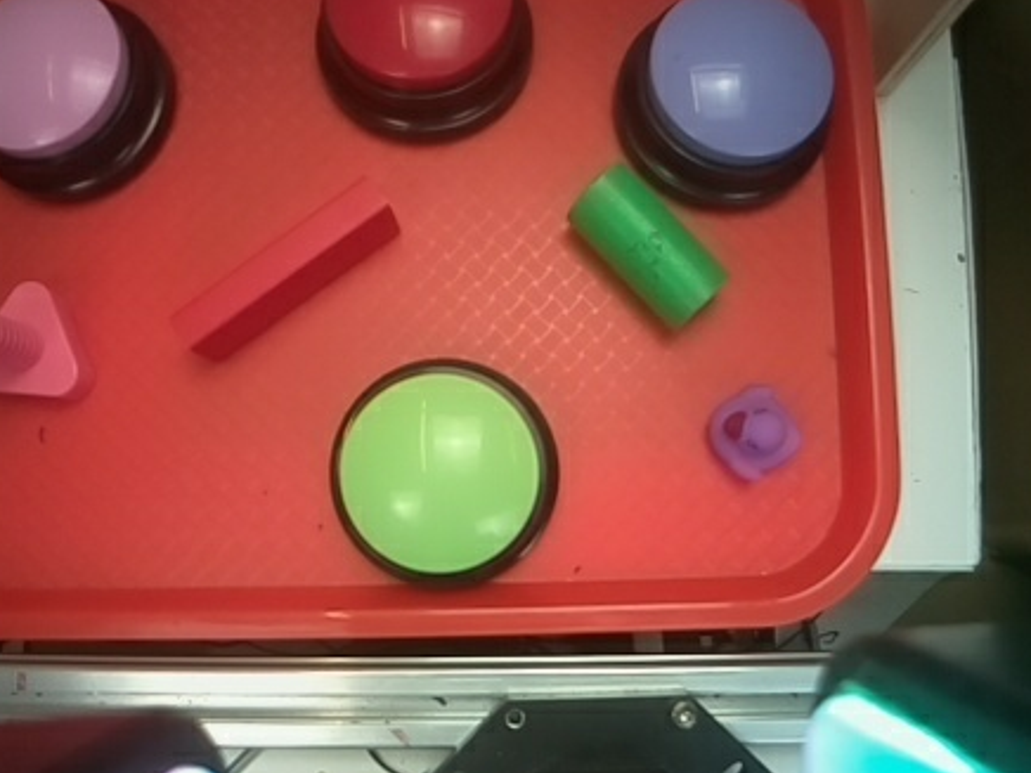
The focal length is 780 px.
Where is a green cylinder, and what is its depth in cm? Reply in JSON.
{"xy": [646, 249], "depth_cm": 28.5}
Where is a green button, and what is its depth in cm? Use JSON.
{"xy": [445, 471], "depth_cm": 27.0}
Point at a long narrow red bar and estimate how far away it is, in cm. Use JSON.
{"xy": [289, 265], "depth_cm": 28.1}
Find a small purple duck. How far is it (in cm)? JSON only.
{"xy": [757, 433], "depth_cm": 28.5}
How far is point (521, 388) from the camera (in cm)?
29.8
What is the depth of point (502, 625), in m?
0.289
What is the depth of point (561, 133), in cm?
31.3
